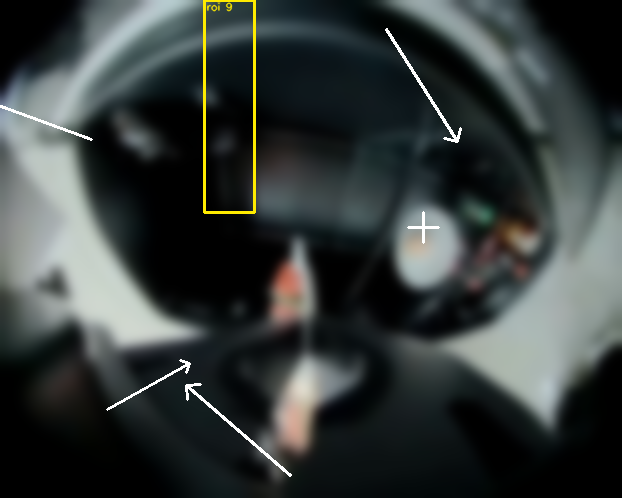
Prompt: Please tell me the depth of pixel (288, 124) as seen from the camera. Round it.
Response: 25 centimetres

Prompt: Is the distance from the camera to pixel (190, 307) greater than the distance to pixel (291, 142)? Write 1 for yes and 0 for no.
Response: 0

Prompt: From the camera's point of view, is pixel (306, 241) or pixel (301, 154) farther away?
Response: pixel (306, 241)

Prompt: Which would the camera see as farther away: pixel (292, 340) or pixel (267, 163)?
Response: pixel (267, 163)

